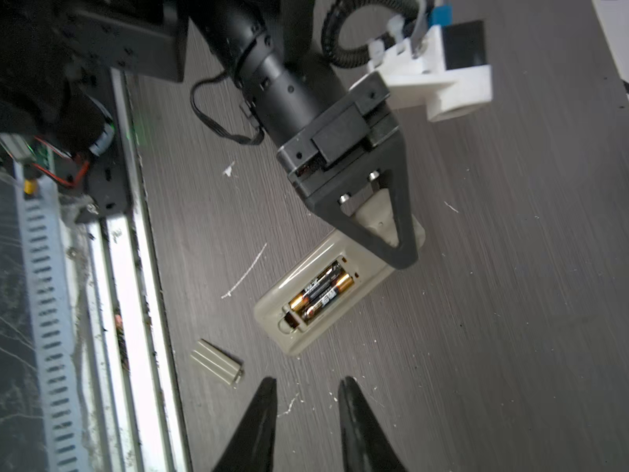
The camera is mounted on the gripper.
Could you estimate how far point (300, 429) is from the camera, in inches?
Depth: 11.7in.

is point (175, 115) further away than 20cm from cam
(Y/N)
Y

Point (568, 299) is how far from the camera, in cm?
About 35.8cm from the camera.

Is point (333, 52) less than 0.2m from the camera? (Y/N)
Y

